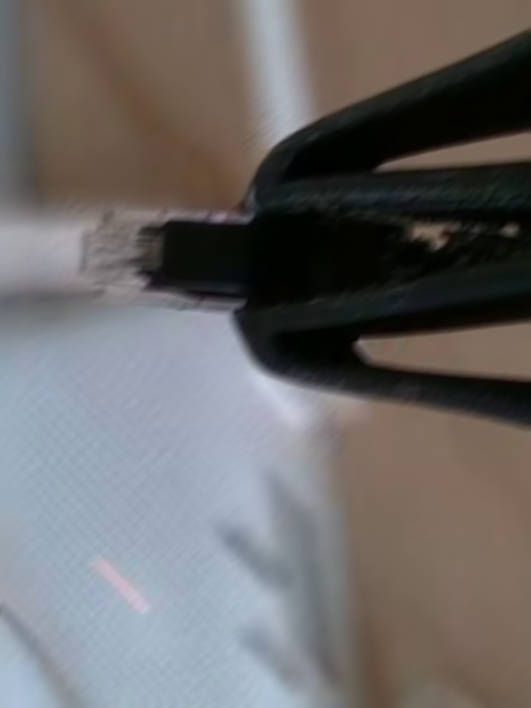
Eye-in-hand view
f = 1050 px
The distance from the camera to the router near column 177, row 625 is 35.4 centimeters.
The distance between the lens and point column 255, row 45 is 35.8 centimeters.
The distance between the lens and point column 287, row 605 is 33.1 centimeters.
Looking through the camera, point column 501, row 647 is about 32.1 centimeters away.
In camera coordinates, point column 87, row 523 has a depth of 36.9 centimeters.
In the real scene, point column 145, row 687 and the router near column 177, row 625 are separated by 2.9 centimeters, point to point.
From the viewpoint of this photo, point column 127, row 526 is 36.0 centimeters away.
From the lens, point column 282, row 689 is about 33.4 centimeters away.
